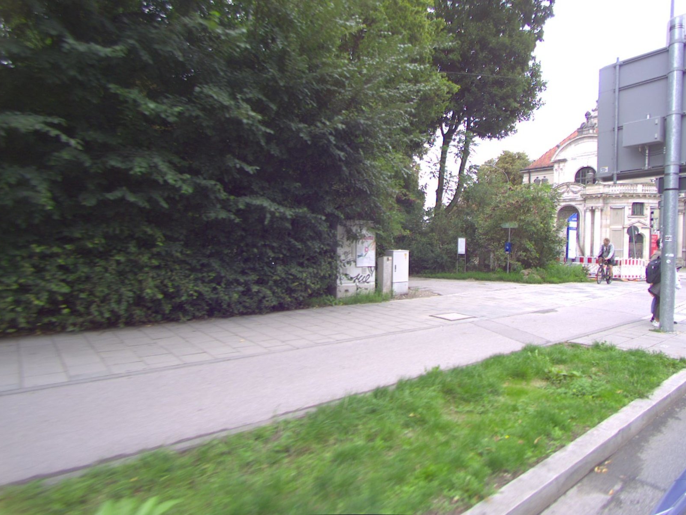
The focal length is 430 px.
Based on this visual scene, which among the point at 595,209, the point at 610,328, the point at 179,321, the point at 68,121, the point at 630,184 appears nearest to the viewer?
the point at 68,121

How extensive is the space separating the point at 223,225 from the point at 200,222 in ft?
1.23

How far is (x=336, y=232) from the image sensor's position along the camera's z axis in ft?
28.1

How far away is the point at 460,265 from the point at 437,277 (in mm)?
1414

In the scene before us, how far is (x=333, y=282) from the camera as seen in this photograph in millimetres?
10031

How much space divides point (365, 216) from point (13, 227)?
21.6ft

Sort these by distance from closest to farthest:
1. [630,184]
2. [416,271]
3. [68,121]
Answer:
1. [68,121]
2. [416,271]
3. [630,184]

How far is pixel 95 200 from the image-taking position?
235 inches

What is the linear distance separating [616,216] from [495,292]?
126 ft

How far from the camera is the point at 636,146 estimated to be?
8234 mm

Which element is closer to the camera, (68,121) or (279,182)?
(68,121)

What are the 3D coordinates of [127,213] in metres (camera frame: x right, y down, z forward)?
(-3.26, -0.64, 6.60)

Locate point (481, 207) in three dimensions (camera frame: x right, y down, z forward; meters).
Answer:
(6.63, -2.30, 20.09)

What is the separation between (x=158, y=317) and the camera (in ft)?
23.5

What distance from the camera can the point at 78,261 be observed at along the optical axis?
20.4 feet

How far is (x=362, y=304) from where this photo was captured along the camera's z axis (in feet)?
31.7

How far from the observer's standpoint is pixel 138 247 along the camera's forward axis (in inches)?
260

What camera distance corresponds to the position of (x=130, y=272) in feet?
21.7

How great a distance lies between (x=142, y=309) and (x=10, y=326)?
163 cm

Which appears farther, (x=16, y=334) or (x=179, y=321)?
(x=179, y=321)

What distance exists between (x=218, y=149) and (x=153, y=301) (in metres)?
2.73

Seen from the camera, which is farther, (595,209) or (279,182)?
(595,209)

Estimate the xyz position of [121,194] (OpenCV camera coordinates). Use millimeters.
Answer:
(-3083, -843, 6056)
